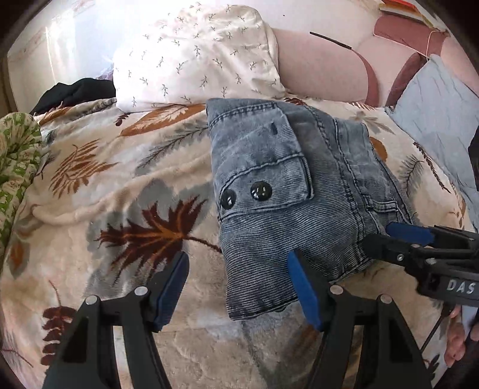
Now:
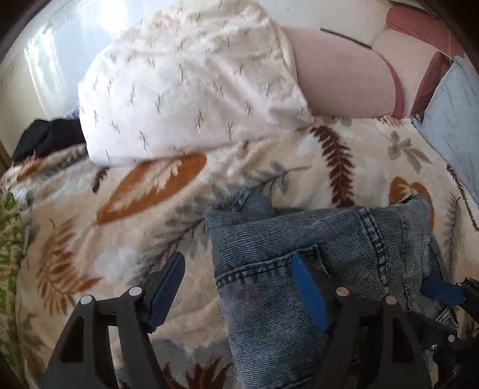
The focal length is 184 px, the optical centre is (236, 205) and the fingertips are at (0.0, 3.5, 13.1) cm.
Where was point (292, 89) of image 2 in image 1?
[270, 68]
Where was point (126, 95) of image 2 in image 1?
[155, 61]
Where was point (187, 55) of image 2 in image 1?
[201, 41]
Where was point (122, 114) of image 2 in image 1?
[151, 73]
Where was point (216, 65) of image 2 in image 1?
[219, 48]
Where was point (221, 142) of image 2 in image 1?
[217, 97]
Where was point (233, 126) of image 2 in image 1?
[226, 89]
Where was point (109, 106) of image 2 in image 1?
[141, 67]
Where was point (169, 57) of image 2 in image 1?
[189, 41]
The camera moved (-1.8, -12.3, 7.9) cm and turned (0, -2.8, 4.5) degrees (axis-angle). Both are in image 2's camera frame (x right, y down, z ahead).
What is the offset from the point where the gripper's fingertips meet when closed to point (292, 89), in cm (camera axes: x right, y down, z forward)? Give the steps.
Match in image 1: (270, 68)
Lens distortion: too large to triangulate
Estimated depth ~ 22.0 cm
Right of the camera ~ 8.2 cm
Down from the camera ~ -16.8 cm
From the fingertips = (right, down, depth) - fingertips = (8.2, -16.8, 22.0) - (0.0, 3.5, 13.1) = (8.2, -20.3, 8.9) cm
If I closed now, would that point be between the fingertips? no
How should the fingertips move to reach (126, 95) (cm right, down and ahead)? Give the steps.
Match in image 1: (155, 61)
Lens distortion: too large to triangulate
Estimated depth ~ 18.4 cm
Right of the camera ~ -15.1 cm
Down from the camera ~ -15.1 cm
From the fingertips = (right, down, depth) - fingertips = (-15.1, -15.1, 18.4) - (0.0, 3.5, 13.1) = (-15.1, -18.6, 5.3) cm
If I closed now, would that point be between the fingertips? no
